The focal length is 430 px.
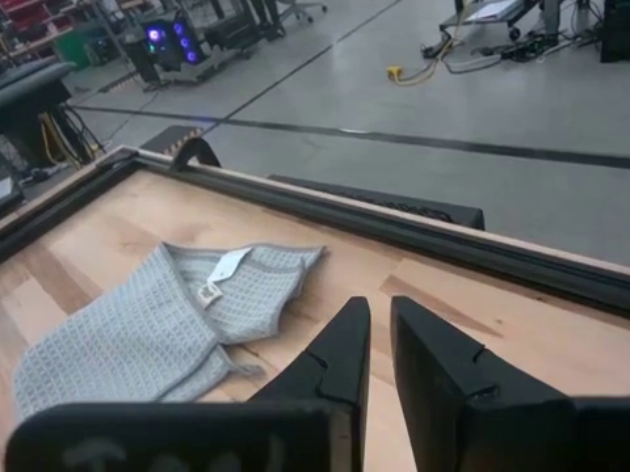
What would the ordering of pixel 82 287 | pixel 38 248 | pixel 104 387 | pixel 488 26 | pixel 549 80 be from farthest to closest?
pixel 488 26
pixel 549 80
pixel 38 248
pixel 82 287
pixel 104 387

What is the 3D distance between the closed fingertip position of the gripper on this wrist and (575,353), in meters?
0.21

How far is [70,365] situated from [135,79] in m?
6.04

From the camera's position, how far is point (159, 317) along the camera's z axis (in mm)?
384

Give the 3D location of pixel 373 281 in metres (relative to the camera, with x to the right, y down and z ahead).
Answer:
(0.050, 0.039, 0.360)

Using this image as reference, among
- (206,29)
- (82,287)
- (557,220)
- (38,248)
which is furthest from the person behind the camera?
(206,29)

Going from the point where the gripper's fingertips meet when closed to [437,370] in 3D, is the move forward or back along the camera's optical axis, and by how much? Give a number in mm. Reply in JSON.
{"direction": "back", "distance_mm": 36}

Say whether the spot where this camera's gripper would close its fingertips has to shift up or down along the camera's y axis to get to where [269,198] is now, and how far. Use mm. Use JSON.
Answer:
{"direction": "up", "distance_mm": 63}

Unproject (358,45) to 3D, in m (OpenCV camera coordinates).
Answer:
(0.397, -1.704, 3.785)

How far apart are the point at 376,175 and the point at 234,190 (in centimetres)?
165.5

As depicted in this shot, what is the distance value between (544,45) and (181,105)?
315.9cm

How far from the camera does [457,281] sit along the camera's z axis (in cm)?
32.9

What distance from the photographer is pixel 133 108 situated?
4.71 meters

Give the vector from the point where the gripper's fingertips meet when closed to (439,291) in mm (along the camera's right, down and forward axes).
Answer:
(81, 24, 219)

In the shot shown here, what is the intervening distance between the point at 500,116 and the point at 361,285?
6.911 feet

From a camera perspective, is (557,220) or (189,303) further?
(557,220)

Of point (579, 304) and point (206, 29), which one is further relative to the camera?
point (206, 29)

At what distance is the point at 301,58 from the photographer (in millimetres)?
4065

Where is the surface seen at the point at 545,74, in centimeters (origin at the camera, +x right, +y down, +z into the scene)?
(128.9, -90.7, 230.7)

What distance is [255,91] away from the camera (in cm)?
378.5

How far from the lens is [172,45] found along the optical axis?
15.048 ft

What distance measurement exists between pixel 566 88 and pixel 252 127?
2046 millimetres

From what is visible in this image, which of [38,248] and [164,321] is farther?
[38,248]

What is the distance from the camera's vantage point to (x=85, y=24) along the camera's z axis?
5519 mm

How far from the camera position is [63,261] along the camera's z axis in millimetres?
577

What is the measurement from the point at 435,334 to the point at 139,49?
566.6cm

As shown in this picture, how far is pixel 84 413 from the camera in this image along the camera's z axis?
0.04 meters
